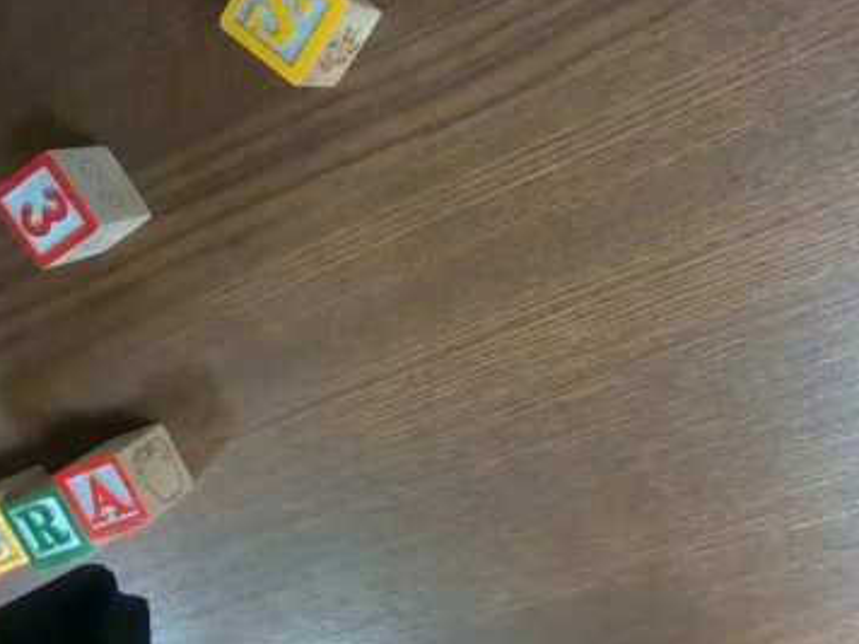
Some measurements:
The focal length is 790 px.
<question>If I stand where the camera is, which way do I move my hand to go from the cube at column 71, row 206 to the block at column 297, row 18, right or left?</question>
<answer>right</answer>
<question>A scan reads the image's pixels row by row starting from the top. Which does it reach first, the block at column 297, row 18 or the cube at column 71, row 206?</question>
<answer>the block</answer>
<question>Viewing this photo upside down, on which side of the cube at column 71, row 206 does the block at column 297, row 18 appear: left or right?</question>
<answer>left</answer>
